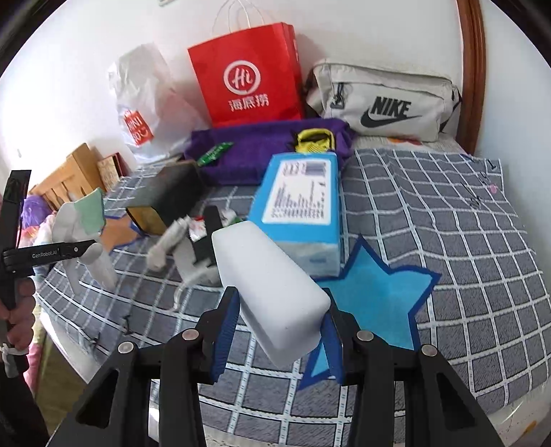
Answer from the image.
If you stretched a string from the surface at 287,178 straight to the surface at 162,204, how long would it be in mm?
176 mm
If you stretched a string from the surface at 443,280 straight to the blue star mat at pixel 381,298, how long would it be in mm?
77 mm
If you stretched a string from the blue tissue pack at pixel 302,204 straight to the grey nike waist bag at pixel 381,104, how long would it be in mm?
345 mm
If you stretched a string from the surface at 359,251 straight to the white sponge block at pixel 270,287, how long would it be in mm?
159 mm
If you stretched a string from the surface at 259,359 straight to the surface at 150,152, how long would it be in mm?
569 mm
